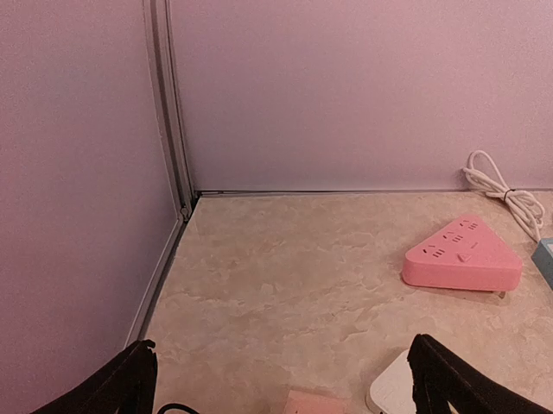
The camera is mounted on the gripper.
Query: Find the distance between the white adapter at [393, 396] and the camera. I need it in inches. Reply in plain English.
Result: The white adapter at [393, 396] has a depth from the camera of 7.3 in.
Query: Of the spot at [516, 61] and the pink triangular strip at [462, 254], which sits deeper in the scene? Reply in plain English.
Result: Between the spot at [516, 61] and the pink triangular strip at [462, 254], the greater distance from the camera belongs to the spot at [516, 61].
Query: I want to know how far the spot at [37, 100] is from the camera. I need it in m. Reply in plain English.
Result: Relative to the camera, the spot at [37, 100] sits at a depth of 0.175 m.
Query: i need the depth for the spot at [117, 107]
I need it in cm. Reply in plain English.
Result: From where the picture was taken, the spot at [117, 107] is about 30.3 cm away.
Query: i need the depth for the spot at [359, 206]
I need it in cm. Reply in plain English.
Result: The spot at [359, 206] appears at a camera distance of 43.9 cm.
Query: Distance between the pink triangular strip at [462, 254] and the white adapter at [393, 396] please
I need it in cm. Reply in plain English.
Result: The straight-line distance between the pink triangular strip at [462, 254] and the white adapter at [393, 396] is 16.7 cm.
